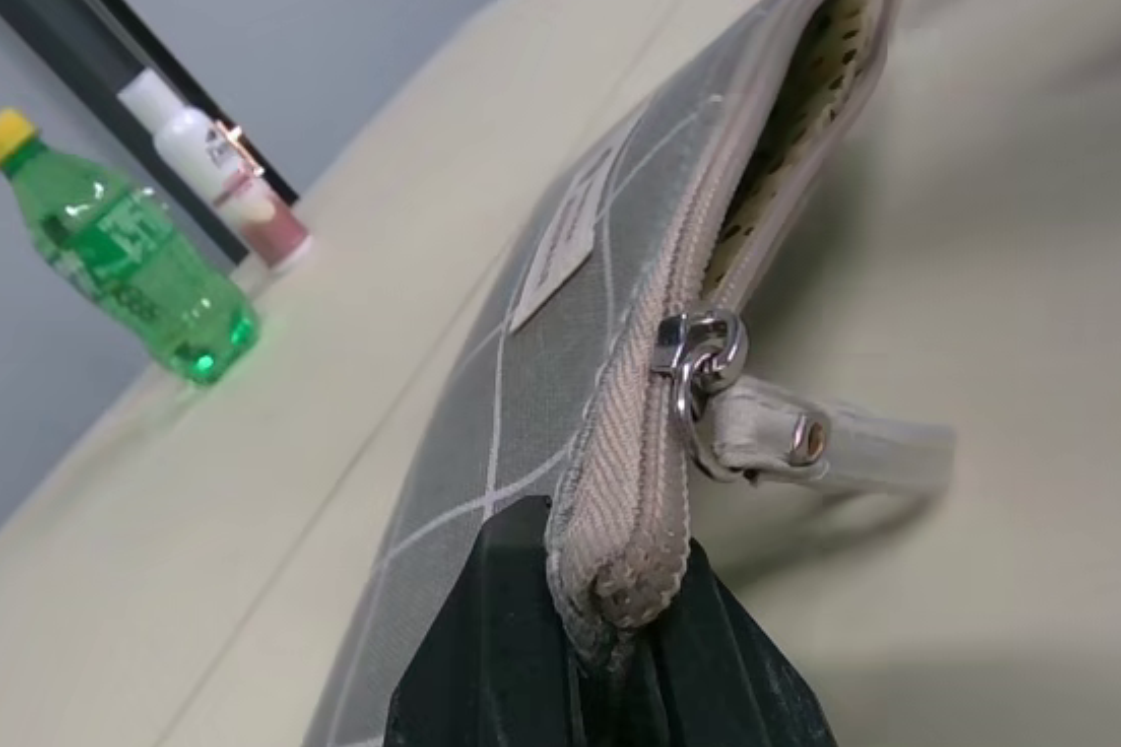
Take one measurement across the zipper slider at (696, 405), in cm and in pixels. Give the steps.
True size ≈ 1.6 cm
Edge pixels: (693, 460), (702, 312)
Size in pixels = sqrt((702 - 693)^2 + (460 - 312)^2) = 148 px
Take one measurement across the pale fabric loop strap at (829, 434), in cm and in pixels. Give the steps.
True size ≈ 1.0 cm
Edge pixels: (816, 488), (838, 403)
Size in pixels = sqrt((838 - 816)^2 + (488 - 403)^2) = 88 px
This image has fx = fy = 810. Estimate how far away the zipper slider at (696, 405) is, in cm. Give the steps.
Depth = focal length * true size / size in pixels = 810 * 1.6 / 148 = 8.8 cm
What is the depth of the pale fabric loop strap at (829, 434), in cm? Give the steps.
Depth = focal length * true size / size in pixels = 810 * 1.0 / 88 = 9.2 cm
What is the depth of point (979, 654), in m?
0.099
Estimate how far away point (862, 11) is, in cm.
12.8
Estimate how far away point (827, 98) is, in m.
0.123
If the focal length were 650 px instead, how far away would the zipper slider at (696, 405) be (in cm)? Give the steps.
Depth = focal length * true size / size in pixels = 650 * 1.6 / 148 = 7.0 cm
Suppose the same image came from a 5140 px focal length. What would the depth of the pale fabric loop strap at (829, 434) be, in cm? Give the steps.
Depth = focal length * true size / size in pixels = 5140 * 1.0 / 88 = 58.4 cm
